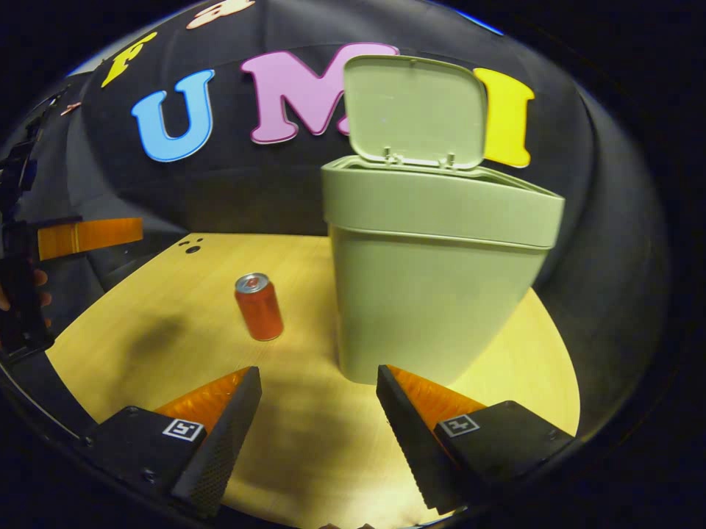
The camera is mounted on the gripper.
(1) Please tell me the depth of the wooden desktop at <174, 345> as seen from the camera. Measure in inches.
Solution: 12.5 inches
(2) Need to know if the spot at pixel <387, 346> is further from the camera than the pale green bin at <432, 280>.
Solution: yes
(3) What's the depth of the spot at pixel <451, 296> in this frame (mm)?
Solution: 181 millimetres
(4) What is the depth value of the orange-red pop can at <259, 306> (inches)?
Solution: 12.5 inches
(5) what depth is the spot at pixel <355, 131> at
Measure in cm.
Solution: 27.3 centimetres
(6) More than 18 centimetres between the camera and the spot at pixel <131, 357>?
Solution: yes
